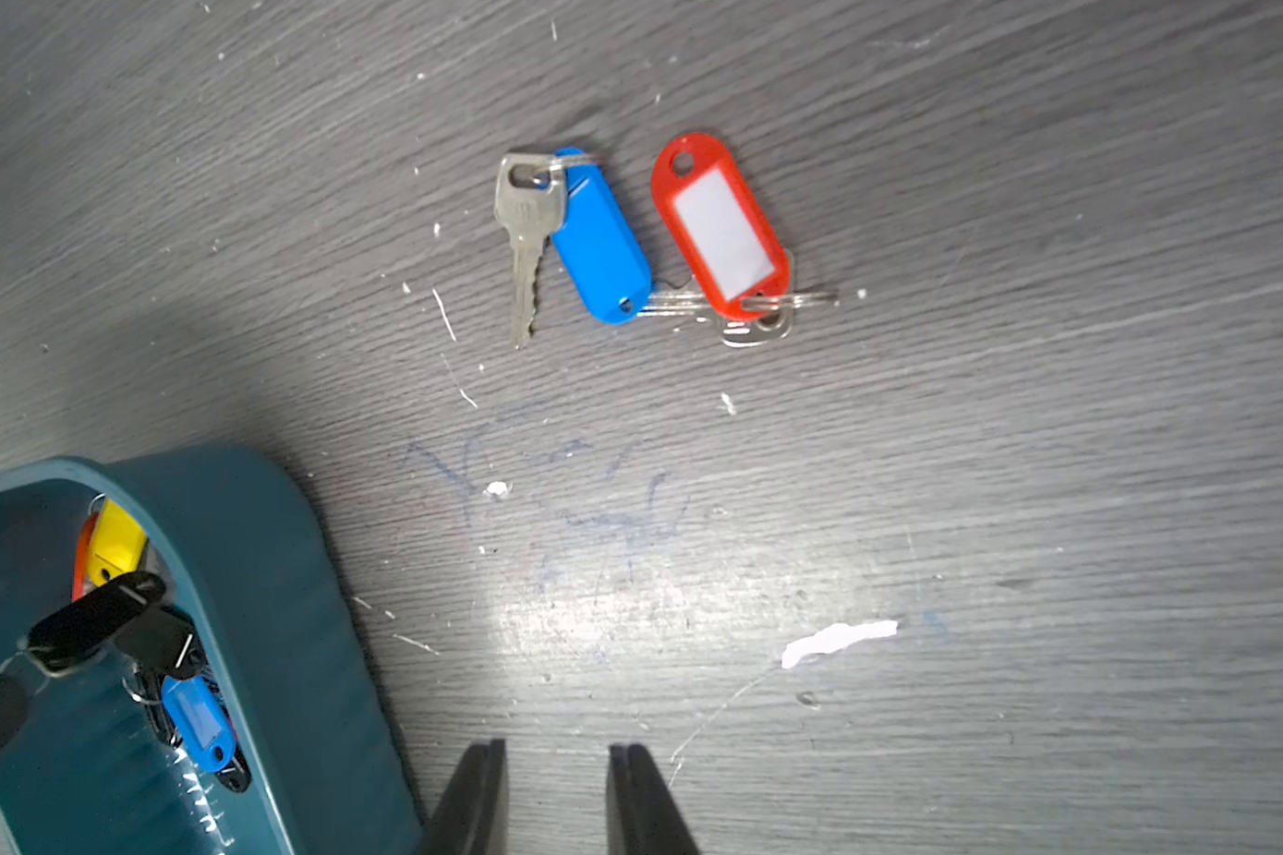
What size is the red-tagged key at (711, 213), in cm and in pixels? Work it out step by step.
Actual size ~ 4.5 cm
Edge pixels: (671, 142), (757, 295)
Apparent size = sqrt((757 - 671)**2 + (295 - 142)**2) = 176 px
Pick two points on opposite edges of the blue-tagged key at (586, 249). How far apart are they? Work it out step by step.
Actual size ~ 2.1 cm
Edge pixels: (562, 262), (630, 228)
Apparent size = sqrt((630 - 562)**2 + (262 - 228)**2) = 76 px
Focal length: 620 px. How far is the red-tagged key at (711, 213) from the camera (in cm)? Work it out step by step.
Distance = focal length * actual size / apparent size = 620 * 4.5 / 176 = 15.9 cm
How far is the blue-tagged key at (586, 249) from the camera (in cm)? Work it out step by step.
Distance = focal length * actual size / apparent size = 620 * 2.1 / 76 = 17.1 cm
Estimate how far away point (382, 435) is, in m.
0.227
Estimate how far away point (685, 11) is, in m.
0.160
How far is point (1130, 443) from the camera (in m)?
0.145
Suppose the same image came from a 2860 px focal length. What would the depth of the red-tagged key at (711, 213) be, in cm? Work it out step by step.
Distance = focal length * actual size / apparent size = 2860 * 4.5 / 176 = 73.1 cm
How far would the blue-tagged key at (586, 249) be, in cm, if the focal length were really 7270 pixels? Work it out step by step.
Distance = focal length * actual size / apparent size = 7270 * 2.1 / 76 = 200.9 cm
